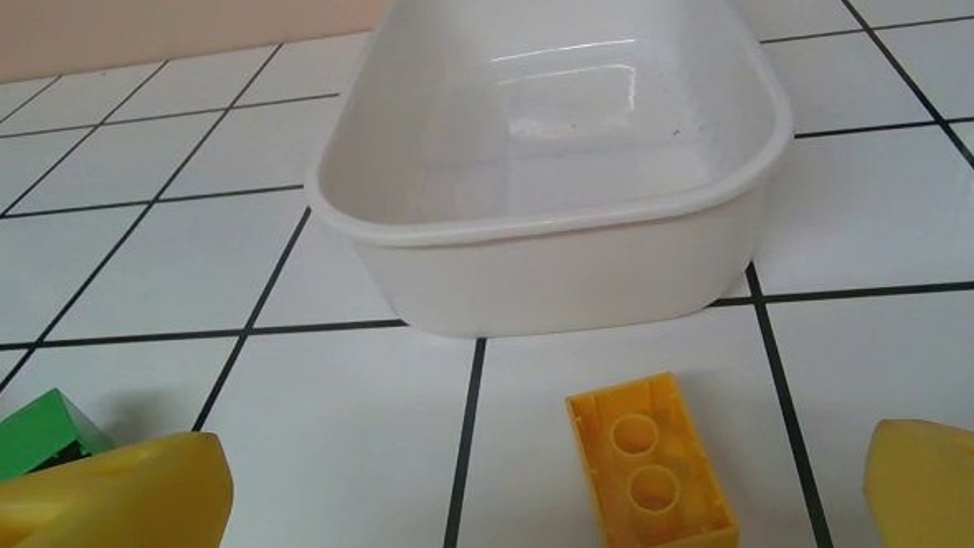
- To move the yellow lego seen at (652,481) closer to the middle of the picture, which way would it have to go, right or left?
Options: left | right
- left
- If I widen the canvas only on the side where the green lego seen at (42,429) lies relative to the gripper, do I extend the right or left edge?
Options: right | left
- left
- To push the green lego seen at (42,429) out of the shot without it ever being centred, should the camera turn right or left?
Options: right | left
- right
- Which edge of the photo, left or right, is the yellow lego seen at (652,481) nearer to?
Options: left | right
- right
